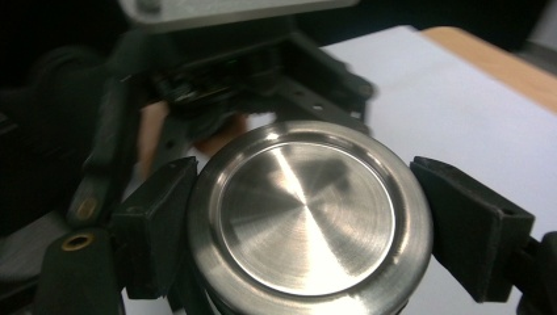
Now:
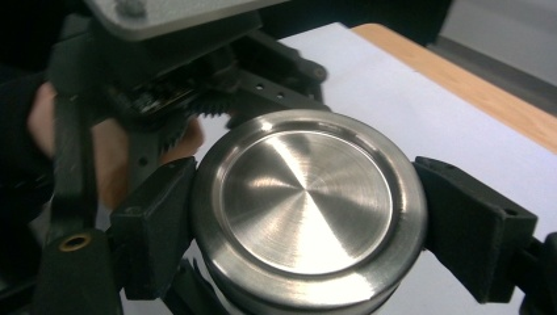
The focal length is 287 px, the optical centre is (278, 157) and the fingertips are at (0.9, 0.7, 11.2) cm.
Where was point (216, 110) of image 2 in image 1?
[255, 111]
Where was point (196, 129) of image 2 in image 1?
[240, 124]
